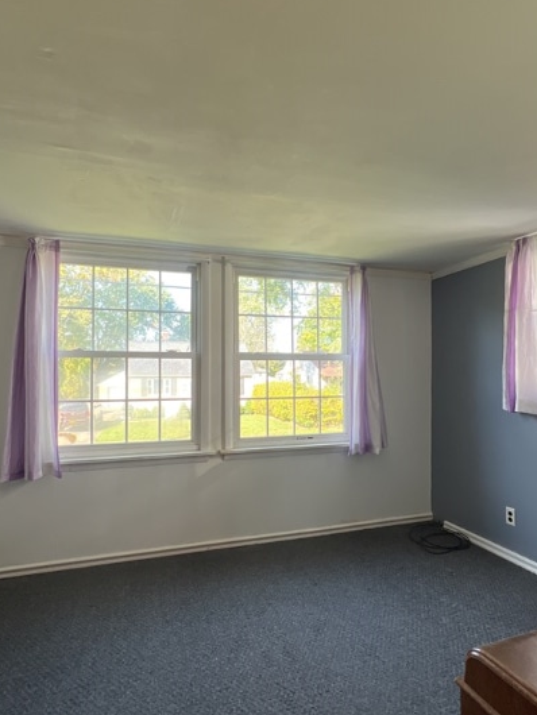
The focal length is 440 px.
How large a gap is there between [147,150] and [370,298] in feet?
7.95

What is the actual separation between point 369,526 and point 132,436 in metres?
2.10

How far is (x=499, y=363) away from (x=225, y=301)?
2.11 metres

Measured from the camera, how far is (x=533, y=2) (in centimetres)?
109

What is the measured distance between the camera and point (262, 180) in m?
2.15

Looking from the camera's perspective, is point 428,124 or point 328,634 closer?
point 428,124

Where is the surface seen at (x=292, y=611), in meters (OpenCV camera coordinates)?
(0.14, 1.44, 2.47)

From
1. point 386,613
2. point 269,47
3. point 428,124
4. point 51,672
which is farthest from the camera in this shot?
point 386,613

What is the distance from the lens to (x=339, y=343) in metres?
3.81

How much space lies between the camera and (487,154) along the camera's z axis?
1.86 meters

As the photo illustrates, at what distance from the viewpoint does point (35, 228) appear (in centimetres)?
292

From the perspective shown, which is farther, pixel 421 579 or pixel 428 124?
pixel 421 579

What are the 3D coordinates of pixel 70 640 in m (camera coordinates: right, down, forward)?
(-1.00, 1.44, 2.25)

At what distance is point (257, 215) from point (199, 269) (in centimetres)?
94

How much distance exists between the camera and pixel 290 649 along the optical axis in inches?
83.9

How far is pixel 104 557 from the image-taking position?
123 inches

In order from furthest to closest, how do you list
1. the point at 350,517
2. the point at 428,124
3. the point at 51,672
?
the point at 350,517 > the point at 51,672 > the point at 428,124

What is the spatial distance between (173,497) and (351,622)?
155cm

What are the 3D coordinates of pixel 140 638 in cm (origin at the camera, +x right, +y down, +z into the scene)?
(-65, 144, 225)

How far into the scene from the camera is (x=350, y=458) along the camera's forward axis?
3.72m

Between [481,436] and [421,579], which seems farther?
[481,436]

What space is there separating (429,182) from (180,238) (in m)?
1.68

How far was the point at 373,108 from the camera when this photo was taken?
5.07 ft
